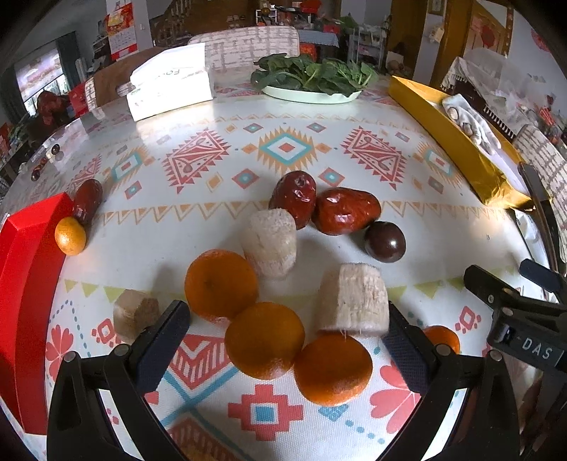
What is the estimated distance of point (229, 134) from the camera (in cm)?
21.6

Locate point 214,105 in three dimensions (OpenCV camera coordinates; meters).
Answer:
(-0.101, -0.199, 0.271)

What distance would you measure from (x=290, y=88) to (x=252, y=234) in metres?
0.258

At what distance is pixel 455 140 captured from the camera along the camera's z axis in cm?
18.9

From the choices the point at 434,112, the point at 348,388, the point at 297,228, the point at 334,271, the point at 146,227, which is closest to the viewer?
the point at 348,388

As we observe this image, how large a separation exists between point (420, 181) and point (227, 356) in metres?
0.217

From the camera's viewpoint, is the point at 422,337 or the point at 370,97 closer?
the point at 422,337

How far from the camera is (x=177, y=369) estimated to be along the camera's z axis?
9.4cm

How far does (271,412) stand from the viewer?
0.084 meters

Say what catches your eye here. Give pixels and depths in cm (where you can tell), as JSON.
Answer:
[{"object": "dark round fruit", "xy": [385, 240], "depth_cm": 11.3}, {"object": "pale sugarcane chunk", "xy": [352, 301], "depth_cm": 8.4}, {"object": "brown chunk", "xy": [131, 311], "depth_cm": 8.2}, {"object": "red box", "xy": [24, 270]}, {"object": "tissue box", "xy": [169, 86], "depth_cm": 23.7}, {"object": "date", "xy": [86, 202]}]

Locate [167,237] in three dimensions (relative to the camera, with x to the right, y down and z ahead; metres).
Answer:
(-0.083, -0.001, 0.141)

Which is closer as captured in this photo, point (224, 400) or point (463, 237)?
point (224, 400)

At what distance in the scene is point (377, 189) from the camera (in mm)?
168

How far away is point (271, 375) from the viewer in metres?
0.076

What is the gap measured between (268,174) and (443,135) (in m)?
0.248

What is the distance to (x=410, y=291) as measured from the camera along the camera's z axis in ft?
0.391

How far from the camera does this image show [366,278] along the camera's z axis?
0.088m

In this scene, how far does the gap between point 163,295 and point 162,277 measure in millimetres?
13
